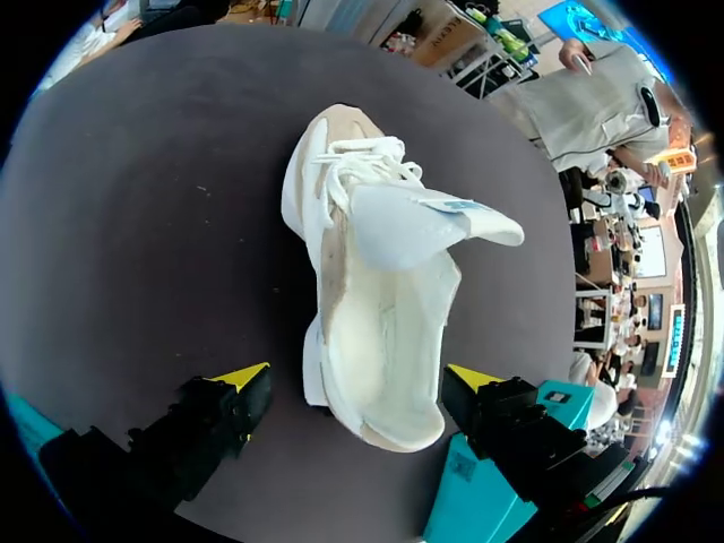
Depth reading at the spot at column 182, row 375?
0.159 meters

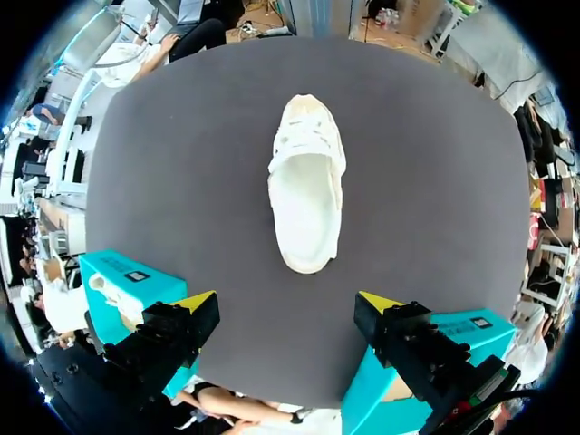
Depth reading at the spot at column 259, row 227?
0.343 meters

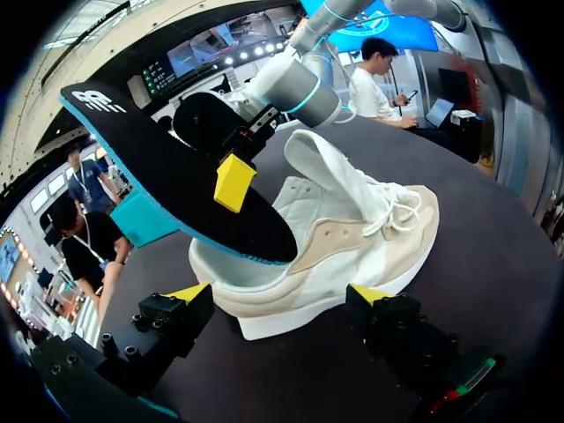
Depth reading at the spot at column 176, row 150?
0.109 meters

